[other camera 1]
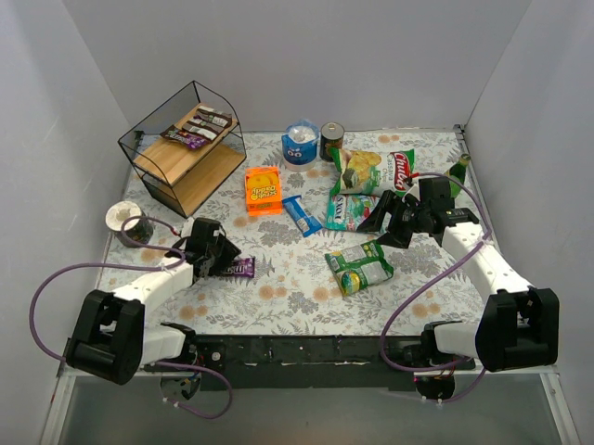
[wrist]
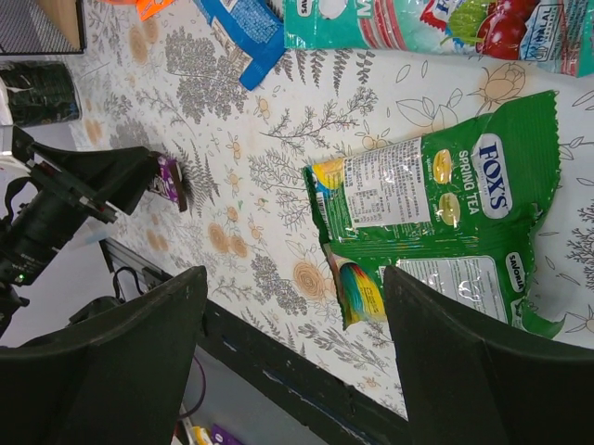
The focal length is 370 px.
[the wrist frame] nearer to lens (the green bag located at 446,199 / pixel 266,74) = the green bag located at 446,199
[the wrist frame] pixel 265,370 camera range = 48.8 centimetres
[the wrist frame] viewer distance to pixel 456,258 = 20.4 centimetres
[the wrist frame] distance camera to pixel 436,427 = 9.2 centimetres
